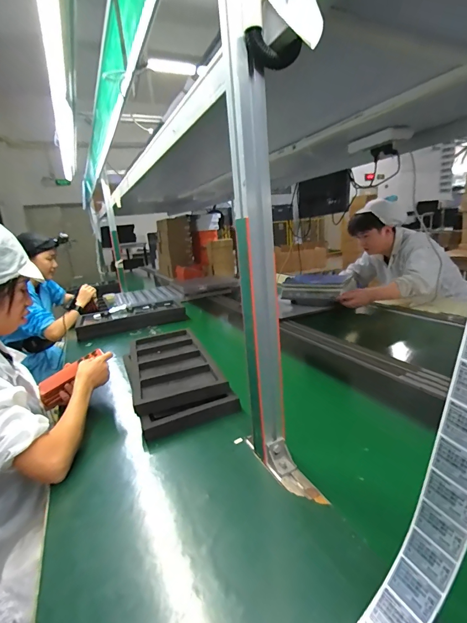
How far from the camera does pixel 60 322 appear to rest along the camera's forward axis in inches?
59.89

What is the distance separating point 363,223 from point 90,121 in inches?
70.58

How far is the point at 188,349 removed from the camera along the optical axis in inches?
40.26

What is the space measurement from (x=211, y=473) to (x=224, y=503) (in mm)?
68

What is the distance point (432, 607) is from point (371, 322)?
1625mm

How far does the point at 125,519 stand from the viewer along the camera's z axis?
0.481 m

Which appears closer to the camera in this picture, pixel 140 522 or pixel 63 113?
pixel 140 522

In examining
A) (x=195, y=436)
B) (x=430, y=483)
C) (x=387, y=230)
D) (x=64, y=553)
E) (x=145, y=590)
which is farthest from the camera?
(x=387, y=230)

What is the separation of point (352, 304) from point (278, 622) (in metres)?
1.258

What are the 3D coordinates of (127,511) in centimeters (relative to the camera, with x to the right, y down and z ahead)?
(-16.3, 30.9, 49.3)

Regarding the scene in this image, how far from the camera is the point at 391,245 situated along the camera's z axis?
65.67 inches

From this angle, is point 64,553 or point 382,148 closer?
point 64,553

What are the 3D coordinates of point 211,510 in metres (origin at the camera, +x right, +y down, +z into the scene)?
(-0.034, 0.300, 0.483)

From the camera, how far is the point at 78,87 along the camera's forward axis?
1.511 metres

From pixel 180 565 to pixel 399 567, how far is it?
259mm

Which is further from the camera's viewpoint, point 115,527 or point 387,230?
point 387,230

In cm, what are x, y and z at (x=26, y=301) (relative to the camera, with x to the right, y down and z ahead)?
(-46.5, -2.2, 71.9)

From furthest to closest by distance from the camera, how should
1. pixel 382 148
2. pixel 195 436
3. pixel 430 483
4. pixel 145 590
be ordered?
pixel 382 148 → pixel 195 436 → pixel 145 590 → pixel 430 483

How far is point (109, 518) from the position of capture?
1.618 ft

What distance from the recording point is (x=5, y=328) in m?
0.696

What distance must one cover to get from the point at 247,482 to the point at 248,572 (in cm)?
14.3

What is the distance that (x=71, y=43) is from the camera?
117.2 cm

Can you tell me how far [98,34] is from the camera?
1133 mm
